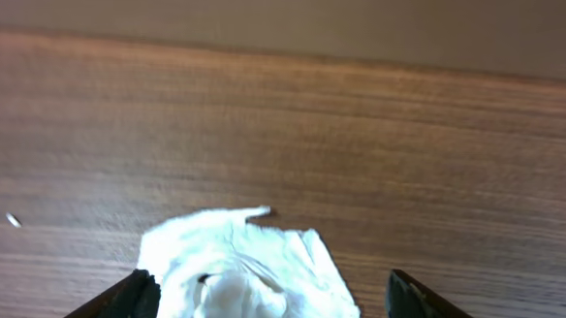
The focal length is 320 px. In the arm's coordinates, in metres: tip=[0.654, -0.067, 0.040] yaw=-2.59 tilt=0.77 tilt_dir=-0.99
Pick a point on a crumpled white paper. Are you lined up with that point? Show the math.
Crumpled white paper: pixel (251, 276)
Going straight down, the gripper lands at: (272, 283)
Gap right in the image ≈ -0.010 m
Gap up in the image ≈ 0.004 m
Image right, in the arm's axes = (cos(yaw), sin(yaw)) = (cos(-2.59), sin(-2.59)) = (-0.852, -0.524)
Image up, in the arm's axes = (-sin(yaw), cos(yaw)) = (0.524, -0.852)
Move = gap right × image right + gap up × image up = -0.010 × (-0.852, -0.524) + 0.004 × (0.524, -0.852) = (0.011, 0.002) m
New position = tip + move = (0.654, -0.067) + (0.011, 0.002) = (0.665, -0.065) m
Length of the move = √(0.011² + 0.002²) = 0.011 m
Lined up (within 0.02 m)? 0.011 < 0.02, so yes
